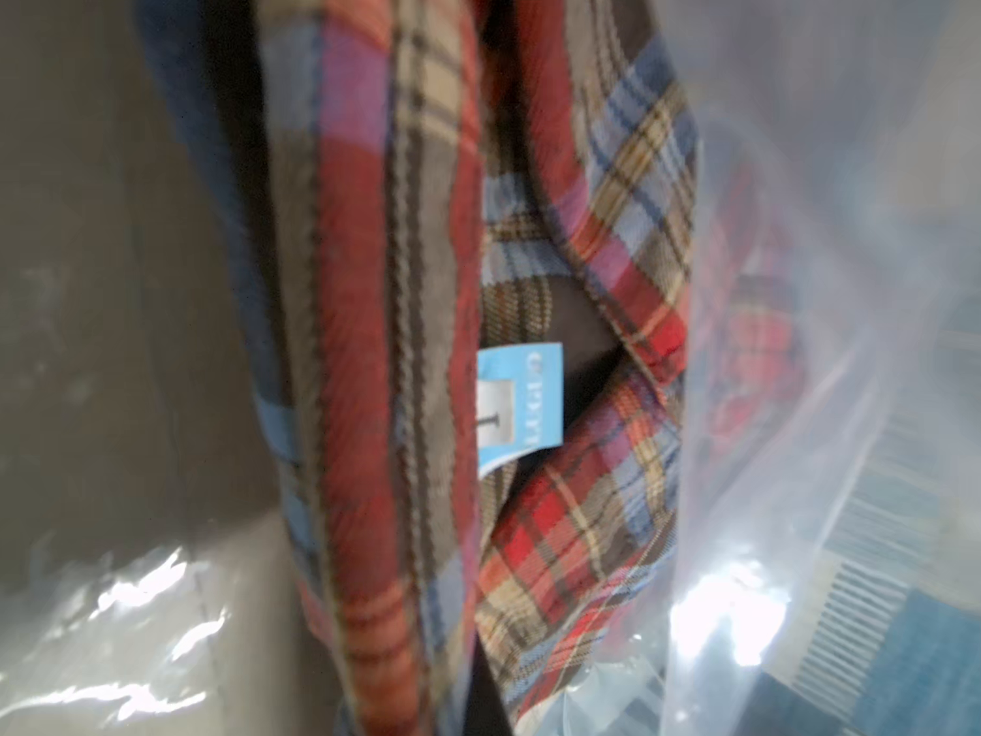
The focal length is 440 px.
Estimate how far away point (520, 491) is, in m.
0.128
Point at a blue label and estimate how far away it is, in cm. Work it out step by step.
Pixel: (521, 410)
Endpoints: (520, 344), (520, 458)
Apparent span = 458 - 344 = 114 px
Real span ≈ 2.6 cm
Depth = focal length · real span / apparent span = 440 · 2.6 / 114 = 10.0 cm
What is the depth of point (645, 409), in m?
0.138
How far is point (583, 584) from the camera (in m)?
0.144
